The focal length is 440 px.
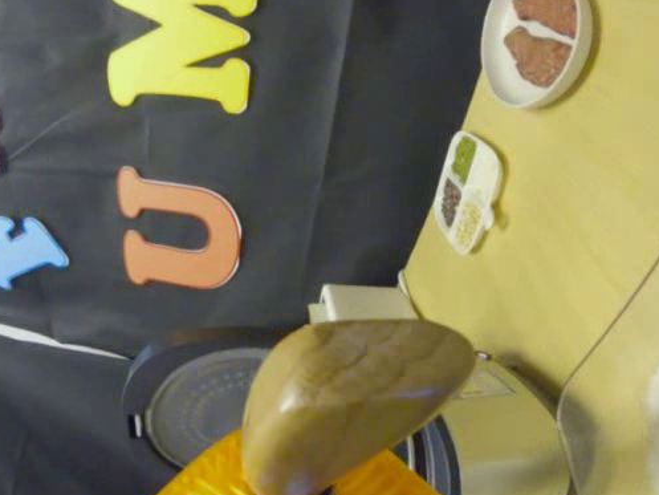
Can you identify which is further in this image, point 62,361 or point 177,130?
point 62,361

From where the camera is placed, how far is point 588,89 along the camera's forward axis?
14.49 inches

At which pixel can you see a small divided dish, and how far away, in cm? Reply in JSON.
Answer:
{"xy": [468, 193], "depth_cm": 61.5}

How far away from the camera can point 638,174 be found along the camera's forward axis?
11.98 inches

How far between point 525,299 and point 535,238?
0.267 feet

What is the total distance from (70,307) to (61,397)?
0.985 ft

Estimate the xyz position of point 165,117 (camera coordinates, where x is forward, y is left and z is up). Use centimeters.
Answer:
(76.0, 31.7, 29.2)

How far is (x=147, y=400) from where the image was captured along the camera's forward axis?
34.4 centimetres

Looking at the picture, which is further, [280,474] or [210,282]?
[210,282]

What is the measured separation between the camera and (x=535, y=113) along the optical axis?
47.5cm

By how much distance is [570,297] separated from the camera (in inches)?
15.18

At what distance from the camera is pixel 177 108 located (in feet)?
2.470

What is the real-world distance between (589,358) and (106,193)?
3.024 ft

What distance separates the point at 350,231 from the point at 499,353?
46.9 centimetres

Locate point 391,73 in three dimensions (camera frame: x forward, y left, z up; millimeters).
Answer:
(708, -119, 353)

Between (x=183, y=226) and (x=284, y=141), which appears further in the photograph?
(x=183, y=226)

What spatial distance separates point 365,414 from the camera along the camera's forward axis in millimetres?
76

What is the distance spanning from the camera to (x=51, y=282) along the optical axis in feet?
3.148

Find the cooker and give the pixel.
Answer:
[495, 438]
